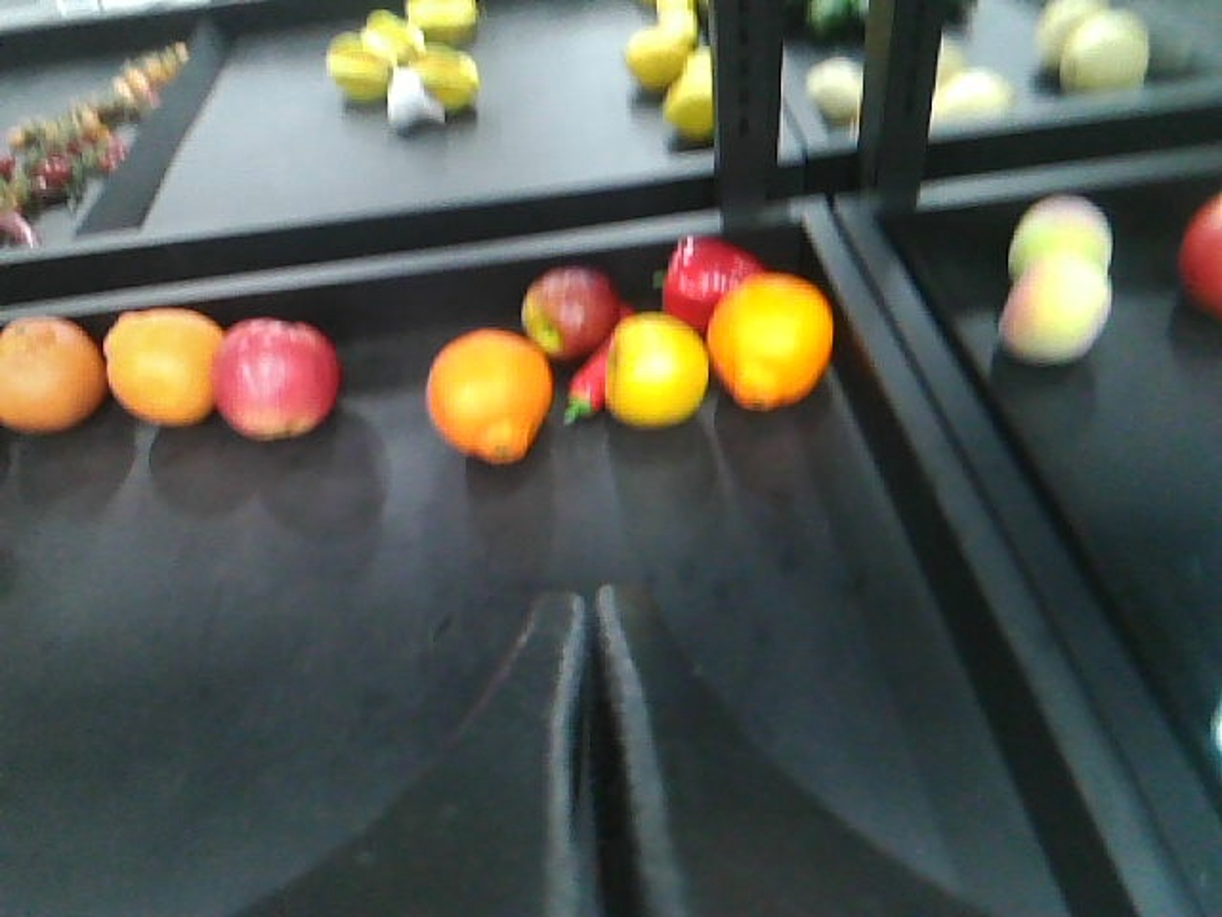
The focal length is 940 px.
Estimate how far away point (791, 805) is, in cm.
7.2
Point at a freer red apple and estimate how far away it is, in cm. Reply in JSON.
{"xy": [275, 377], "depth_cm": 71.0}
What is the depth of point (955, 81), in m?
0.939
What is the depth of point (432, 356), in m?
0.826
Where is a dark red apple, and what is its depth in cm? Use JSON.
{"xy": [569, 312], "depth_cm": 75.0}
